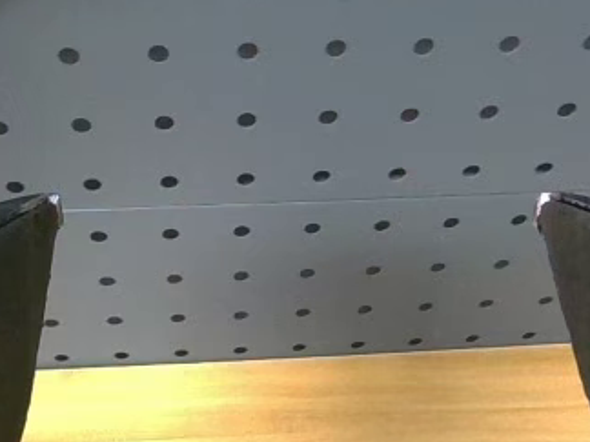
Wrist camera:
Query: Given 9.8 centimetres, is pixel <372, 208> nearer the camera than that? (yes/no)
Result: No
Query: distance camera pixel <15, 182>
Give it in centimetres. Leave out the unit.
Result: 21.6
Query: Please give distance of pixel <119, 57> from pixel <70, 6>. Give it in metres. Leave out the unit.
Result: 0.019
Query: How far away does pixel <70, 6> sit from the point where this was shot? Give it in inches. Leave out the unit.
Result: 6.8
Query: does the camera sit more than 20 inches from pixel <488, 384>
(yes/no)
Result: No
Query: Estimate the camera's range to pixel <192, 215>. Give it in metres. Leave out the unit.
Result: 0.235
